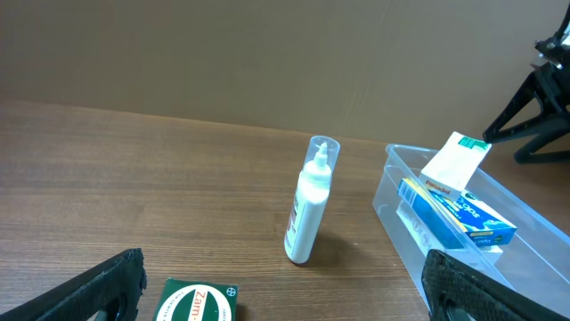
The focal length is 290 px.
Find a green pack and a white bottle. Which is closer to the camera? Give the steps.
Green pack: at (194, 301), depth ≈ 22.7 cm
White bottle: at (315, 176), depth ≈ 27.5 cm
Comparison: 22.7 < 27.5
Answer: green pack
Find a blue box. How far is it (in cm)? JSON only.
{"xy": [484, 226], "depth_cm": 31.3}
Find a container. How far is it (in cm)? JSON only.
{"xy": [531, 267], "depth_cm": 30.5}
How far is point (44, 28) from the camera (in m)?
0.46
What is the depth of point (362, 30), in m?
0.54
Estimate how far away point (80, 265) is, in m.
0.26
